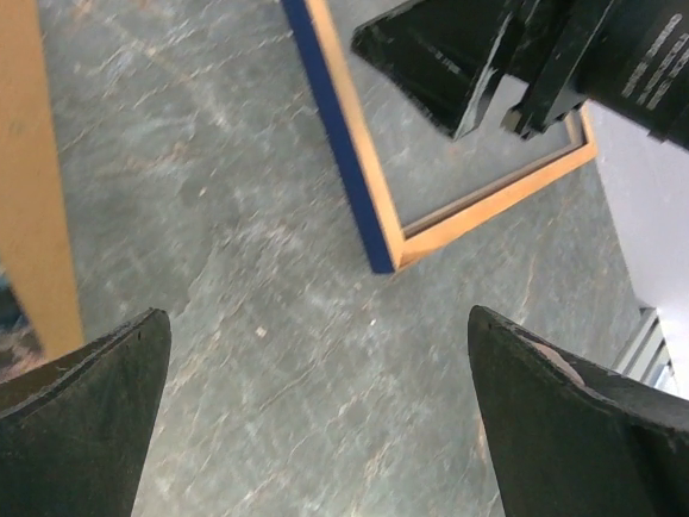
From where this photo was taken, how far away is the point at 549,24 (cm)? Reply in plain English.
The point at 549,24 sits about 19.3 cm away.
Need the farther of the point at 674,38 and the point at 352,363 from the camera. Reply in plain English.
The point at 352,363 is the more distant one.
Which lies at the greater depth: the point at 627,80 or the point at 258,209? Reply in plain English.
The point at 258,209 is the farther one.
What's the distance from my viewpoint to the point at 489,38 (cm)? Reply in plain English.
Close to 20.2 cm.
